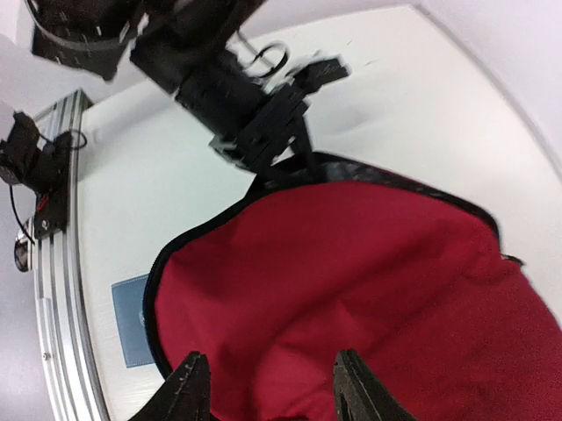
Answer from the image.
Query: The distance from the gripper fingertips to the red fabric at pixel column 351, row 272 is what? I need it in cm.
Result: Distance is 17.6cm.
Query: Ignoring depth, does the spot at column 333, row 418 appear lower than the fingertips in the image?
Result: Yes.
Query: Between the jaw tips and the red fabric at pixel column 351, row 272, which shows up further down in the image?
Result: The jaw tips are further down in the image.
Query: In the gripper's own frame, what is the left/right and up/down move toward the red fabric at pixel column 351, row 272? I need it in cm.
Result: The gripper should go 6.6cm right and 7.5cm down.
